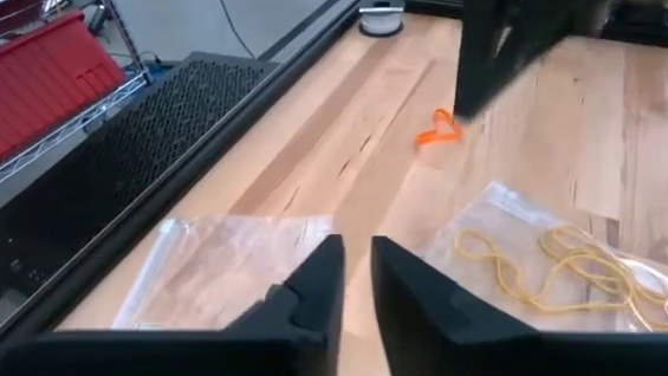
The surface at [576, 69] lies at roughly 47.2 centimetres from the camera.
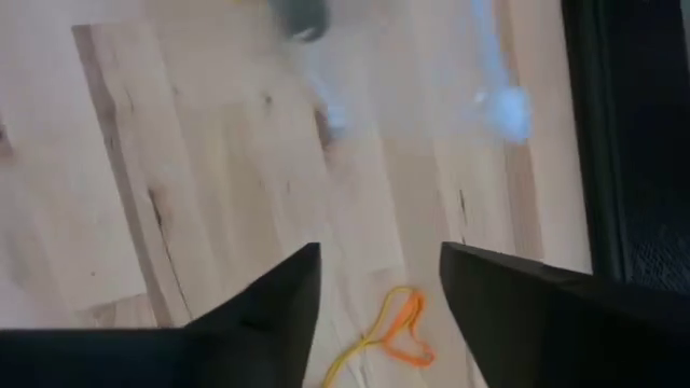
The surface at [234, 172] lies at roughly 23.2 centimetres from the camera.
